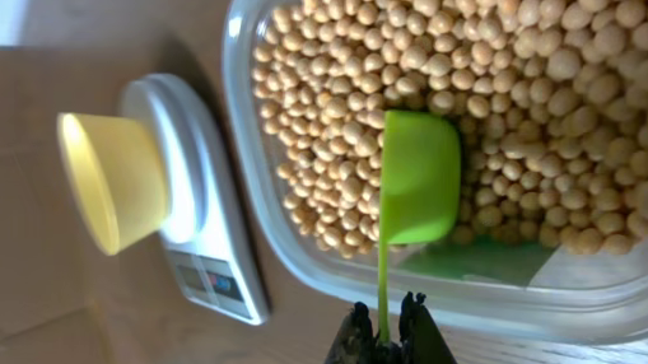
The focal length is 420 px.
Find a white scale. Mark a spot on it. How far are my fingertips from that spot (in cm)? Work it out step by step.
Where the fingertips would meet: at (374, 348), depth ~ 9.5 cm
White scale: at (203, 231), depth ~ 34.8 cm
Forward = object depth - fingertip depth = 34.8 - 9.5 = 25.3 cm
Right of the fingertips ~ -14.5 cm
Down from the fingertips ~ -0.6 cm
Straight-line distance = sqrt(forward**2 + right**2 + down**2) = sqrt(25.3**2 + (-14.5)**2 + (-0.6)**2) = 29.2 cm
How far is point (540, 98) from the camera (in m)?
0.104
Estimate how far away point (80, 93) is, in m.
0.592
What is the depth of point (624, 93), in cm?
9.3
